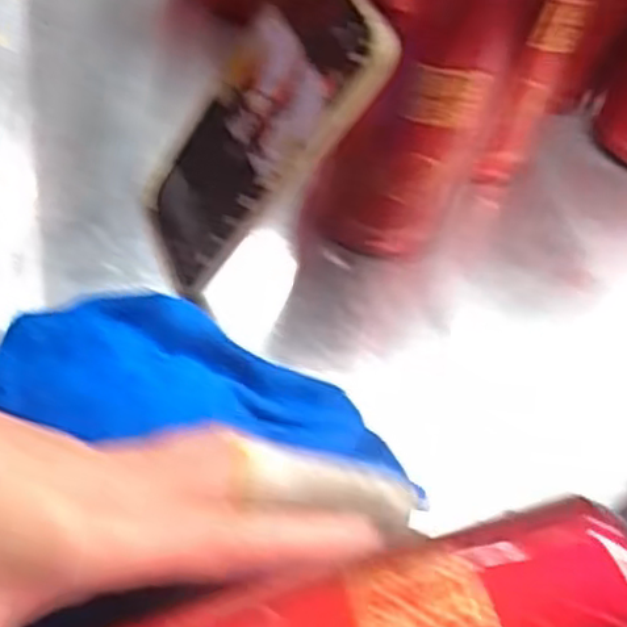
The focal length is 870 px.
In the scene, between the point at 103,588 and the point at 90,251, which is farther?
the point at 90,251

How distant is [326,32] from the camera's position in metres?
0.35

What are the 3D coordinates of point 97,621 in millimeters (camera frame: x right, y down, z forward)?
(-62, 87, 255)

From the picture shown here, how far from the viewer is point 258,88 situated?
1.270ft

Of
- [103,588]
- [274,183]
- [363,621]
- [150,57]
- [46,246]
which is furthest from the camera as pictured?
[150,57]

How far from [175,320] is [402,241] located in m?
0.13

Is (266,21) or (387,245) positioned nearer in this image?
(266,21)

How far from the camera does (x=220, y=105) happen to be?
1.351 feet

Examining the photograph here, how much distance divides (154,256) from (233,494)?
0.18 m

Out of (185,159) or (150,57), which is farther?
(150,57)

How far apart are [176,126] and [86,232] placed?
0.294 ft

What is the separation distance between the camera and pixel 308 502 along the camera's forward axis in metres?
0.29

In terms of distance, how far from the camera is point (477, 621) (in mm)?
220

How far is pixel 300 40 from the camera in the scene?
36.7cm

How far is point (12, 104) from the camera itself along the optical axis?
0.47 meters

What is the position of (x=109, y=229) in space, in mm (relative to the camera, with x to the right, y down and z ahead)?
(-104, -43, 438)

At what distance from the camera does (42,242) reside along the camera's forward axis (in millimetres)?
428

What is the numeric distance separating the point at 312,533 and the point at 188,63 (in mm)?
334

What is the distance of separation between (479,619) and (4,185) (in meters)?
0.33

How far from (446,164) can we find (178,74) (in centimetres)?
19.6

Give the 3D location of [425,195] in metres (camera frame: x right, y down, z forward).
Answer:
(0.053, -0.057, 0.419)

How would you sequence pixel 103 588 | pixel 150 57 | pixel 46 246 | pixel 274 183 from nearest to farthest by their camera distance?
pixel 103 588
pixel 274 183
pixel 46 246
pixel 150 57

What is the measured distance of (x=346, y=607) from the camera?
22.9 cm
